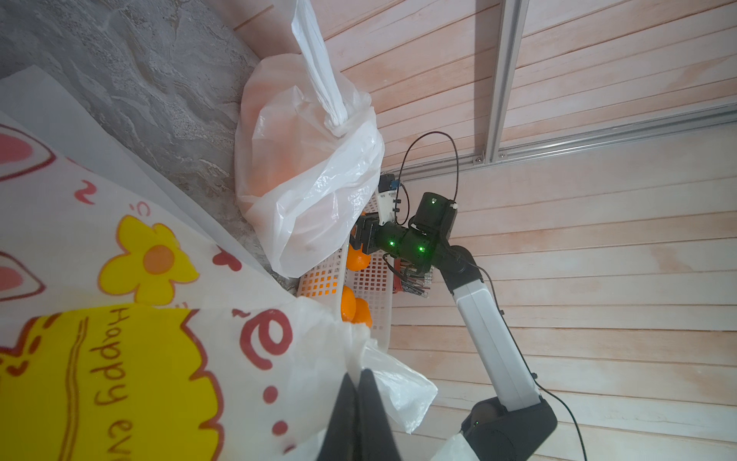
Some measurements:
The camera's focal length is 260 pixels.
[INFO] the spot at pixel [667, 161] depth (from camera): 24.3 in
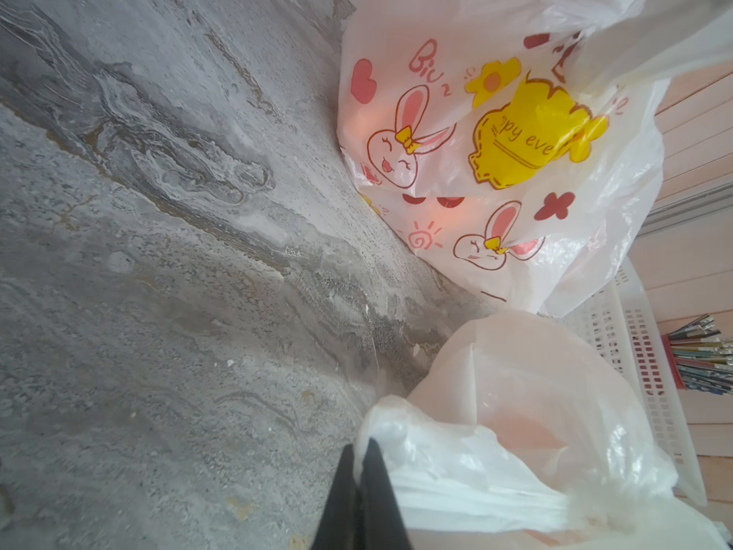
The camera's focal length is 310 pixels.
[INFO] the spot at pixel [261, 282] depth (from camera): 7.7 in
